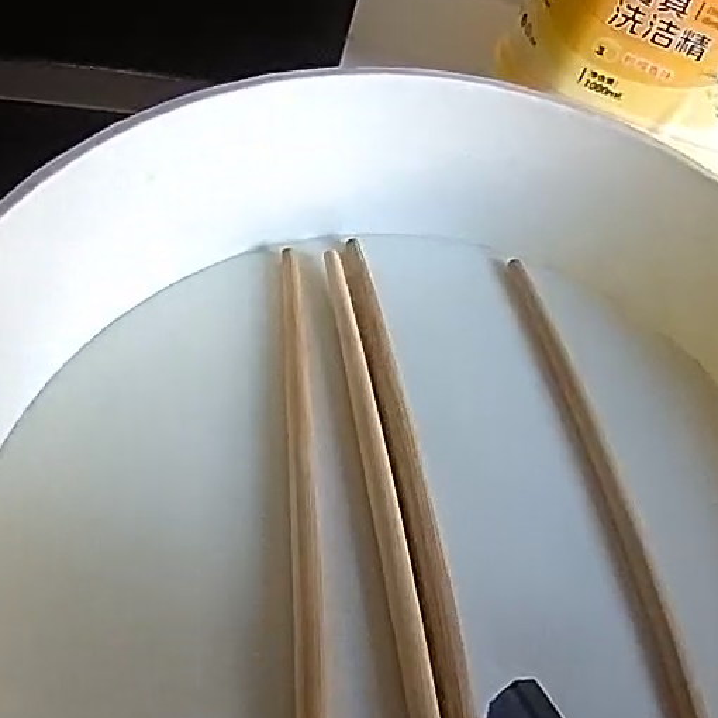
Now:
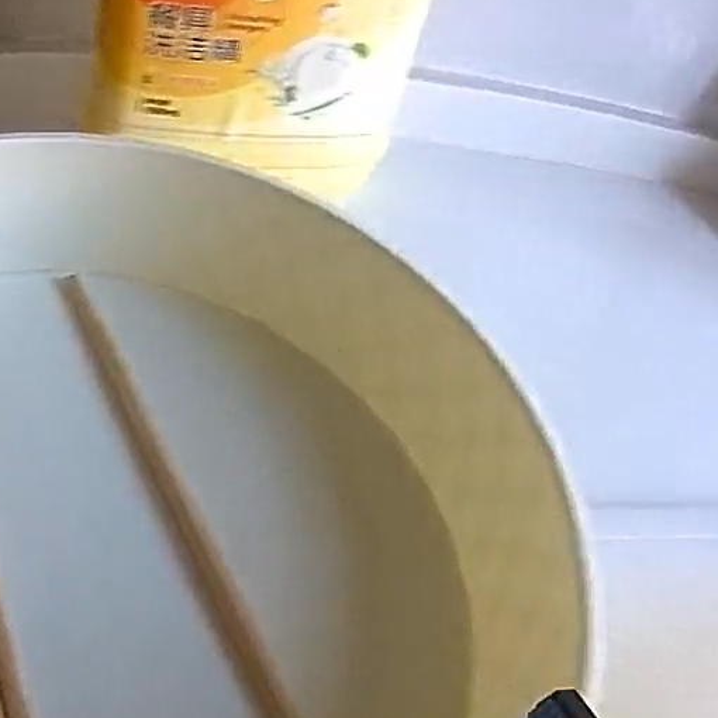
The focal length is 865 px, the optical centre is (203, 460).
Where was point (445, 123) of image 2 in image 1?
out of view
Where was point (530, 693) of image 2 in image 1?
out of view
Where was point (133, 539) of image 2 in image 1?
[591, 597]
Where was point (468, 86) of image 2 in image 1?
out of view
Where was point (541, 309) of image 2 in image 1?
out of view
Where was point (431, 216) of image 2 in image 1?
out of view
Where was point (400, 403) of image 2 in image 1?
out of view
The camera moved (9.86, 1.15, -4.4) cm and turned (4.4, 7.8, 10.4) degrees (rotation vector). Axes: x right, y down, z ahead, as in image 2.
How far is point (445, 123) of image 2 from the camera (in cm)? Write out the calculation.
In image 1: out of view, so can't triangulate
Estimated depth ≈ 43.9 cm
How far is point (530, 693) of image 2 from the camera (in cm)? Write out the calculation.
In image 1: out of view, so can't triangulate
Estimated depth ≈ 21.5 cm
